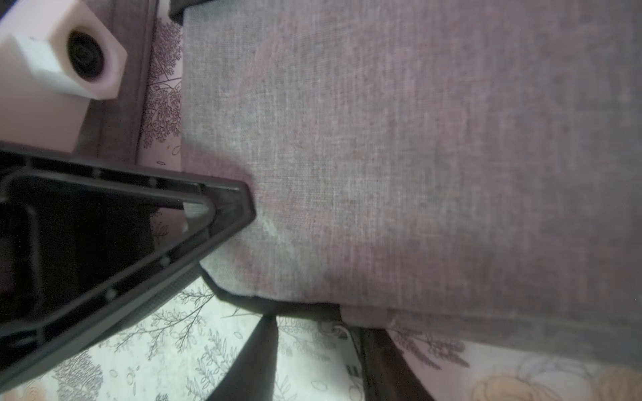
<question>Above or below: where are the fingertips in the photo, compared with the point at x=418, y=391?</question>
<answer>Above</answer>
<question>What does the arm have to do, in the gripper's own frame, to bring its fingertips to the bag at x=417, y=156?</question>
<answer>1.2 inches to the right, then 2.6 inches up, then 0.3 inches forward</answer>
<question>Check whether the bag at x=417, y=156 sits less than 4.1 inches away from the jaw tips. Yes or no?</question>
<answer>Yes</answer>
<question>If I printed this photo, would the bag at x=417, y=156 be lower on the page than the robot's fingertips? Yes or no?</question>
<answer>No</answer>
